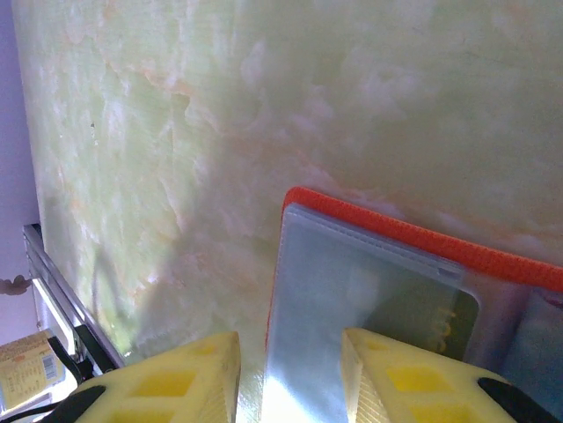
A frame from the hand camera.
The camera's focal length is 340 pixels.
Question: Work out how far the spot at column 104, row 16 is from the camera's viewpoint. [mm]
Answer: Approx. 187 millimetres

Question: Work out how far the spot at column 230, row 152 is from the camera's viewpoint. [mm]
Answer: Approx. 132 millimetres

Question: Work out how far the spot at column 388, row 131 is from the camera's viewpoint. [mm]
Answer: Approx. 87 millimetres

